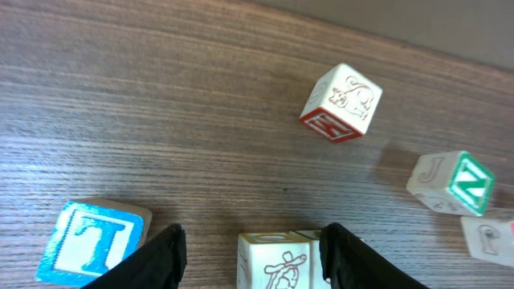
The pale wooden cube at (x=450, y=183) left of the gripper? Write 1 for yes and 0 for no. 0
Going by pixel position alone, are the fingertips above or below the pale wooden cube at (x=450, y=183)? below
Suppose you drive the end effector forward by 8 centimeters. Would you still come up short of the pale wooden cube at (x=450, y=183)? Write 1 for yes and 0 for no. 0
